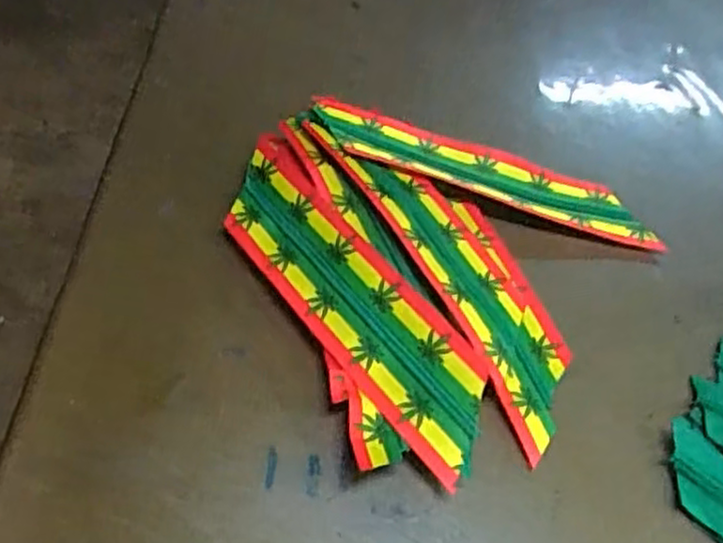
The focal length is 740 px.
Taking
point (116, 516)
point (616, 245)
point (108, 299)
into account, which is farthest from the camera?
point (616, 245)

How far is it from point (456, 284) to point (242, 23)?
14.63 inches

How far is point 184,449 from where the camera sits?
29.9 centimetres

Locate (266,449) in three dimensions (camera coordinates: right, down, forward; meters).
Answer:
(-0.039, 0.072, 0.301)

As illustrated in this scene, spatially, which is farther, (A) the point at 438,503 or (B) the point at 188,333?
(B) the point at 188,333

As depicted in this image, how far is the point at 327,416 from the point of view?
30.8cm

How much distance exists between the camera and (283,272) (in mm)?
341

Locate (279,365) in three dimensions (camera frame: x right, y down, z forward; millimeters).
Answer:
(-36, 42, 328)

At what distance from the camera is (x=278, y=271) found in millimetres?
342

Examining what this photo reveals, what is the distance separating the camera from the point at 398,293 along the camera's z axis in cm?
32.0

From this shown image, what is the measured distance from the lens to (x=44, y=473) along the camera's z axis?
0.954 ft

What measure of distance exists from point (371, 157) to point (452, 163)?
47 mm

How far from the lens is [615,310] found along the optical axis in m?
0.361

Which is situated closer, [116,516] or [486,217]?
[116,516]

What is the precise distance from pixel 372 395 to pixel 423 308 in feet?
0.141

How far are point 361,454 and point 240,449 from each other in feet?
0.172

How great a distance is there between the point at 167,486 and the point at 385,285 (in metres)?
0.121

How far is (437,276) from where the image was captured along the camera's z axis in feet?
1.079

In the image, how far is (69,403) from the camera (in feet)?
1.024

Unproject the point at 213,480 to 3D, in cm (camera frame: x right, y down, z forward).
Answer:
(-5.9, 8.3, 29.3)

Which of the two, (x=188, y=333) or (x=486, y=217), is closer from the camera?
(x=188, y=333)

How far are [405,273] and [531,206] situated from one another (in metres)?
0.100

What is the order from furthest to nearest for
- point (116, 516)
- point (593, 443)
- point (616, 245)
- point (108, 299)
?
1. point (616, 245)
2. point (108, 299)
3. point (593, 443)
4. point (116, 516)
